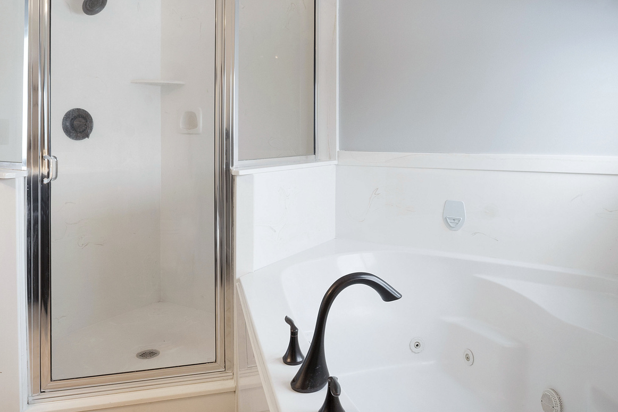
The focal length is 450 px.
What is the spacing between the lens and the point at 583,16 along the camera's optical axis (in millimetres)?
1588

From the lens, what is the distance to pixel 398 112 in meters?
2.07

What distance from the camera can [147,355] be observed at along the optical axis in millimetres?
1894

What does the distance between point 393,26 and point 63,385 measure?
77.0 inches

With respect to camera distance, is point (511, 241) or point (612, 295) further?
point (511, 241)

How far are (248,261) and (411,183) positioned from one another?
81 cm

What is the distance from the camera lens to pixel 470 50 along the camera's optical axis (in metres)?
1.85

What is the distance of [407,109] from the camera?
2044 mm

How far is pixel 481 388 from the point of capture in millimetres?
1546

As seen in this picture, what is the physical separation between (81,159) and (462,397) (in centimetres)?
161

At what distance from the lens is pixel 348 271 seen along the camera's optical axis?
1.96m

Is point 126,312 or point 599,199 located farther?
point 126,312

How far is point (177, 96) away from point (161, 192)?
15.4 inches

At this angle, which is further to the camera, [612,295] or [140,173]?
[140,173]

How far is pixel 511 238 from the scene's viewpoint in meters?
1.83

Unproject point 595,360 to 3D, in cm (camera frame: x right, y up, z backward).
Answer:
(78, -41, -121)

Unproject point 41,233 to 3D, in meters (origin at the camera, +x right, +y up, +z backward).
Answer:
(-0.94, -0.08, -1.77)

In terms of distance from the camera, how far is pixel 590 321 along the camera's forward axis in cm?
134

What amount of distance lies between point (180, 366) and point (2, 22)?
1472mm

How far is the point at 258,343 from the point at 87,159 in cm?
108

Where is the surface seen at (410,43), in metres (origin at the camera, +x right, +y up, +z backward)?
(0.48, 0.76, -2.00)
